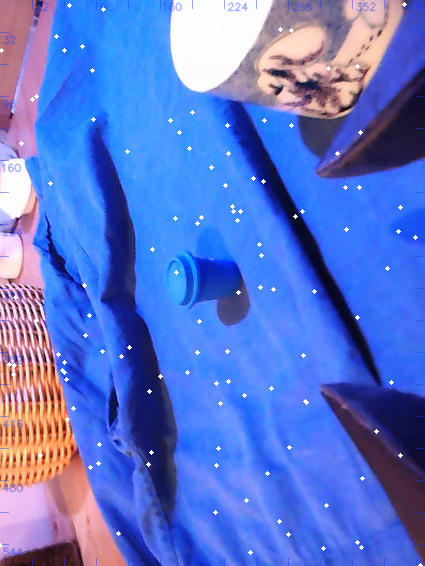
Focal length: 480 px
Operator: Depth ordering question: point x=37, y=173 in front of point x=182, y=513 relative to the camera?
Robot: no
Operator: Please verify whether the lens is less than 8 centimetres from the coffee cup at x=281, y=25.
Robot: no
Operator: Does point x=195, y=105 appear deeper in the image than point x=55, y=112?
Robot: no
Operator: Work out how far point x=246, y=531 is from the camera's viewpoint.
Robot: 29.6 centimetres
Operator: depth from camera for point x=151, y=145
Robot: 41.8 centimetres
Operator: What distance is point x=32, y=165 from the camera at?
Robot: 59.9 centimetres
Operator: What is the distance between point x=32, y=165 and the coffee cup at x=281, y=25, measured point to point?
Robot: 47.8 centimetres
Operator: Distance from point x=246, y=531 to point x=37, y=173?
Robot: 47.3 centimetres
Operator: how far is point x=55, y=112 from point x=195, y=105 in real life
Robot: 23.1 centimetres
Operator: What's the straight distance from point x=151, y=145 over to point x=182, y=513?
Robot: 29.4 centimetres
